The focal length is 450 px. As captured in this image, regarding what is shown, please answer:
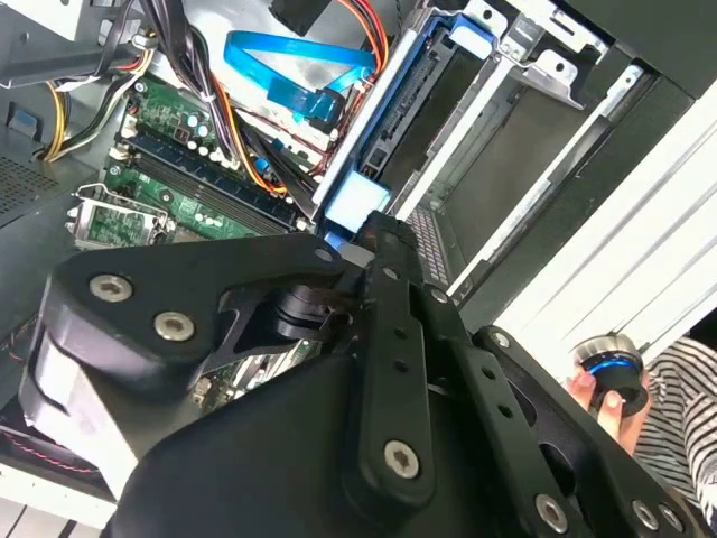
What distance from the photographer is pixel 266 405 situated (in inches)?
2.74

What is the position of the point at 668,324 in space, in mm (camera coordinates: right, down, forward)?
(300, 55, 423)

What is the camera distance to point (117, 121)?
0.339 metres

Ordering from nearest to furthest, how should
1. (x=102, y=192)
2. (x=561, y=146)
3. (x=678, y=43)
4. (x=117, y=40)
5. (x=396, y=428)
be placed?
(x=396, y=428)
(x=678, y=43)
(x=561, y=146)
(x=117, y=40)
(x=102, y=192)

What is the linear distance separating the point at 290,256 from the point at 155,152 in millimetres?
260

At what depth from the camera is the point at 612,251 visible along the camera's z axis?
1.276ft

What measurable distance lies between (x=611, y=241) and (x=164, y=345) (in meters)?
0.406

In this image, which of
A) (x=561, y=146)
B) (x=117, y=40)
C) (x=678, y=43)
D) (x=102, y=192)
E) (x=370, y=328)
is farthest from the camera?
(x=102, y=192)

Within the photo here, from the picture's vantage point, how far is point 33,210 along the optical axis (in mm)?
293

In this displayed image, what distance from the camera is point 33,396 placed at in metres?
0.075

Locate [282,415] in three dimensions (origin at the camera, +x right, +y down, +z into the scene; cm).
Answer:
(-1.1, 2.3, 6.9)

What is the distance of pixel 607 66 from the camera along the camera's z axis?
165 millimetres

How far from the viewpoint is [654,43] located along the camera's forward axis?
0.155 m

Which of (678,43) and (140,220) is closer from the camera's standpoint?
(678,43)

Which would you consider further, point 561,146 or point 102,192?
point 102,192

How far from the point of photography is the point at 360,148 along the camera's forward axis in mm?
205

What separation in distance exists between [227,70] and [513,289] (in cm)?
26.0

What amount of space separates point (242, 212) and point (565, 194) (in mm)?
250

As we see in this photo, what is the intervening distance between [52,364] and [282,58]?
0.302m

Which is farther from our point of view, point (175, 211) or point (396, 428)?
point (175, 211)

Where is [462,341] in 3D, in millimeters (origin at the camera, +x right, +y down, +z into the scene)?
(26, 18, 110)

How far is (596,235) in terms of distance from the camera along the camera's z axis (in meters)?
0.383

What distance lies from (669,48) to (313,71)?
9.04 inches
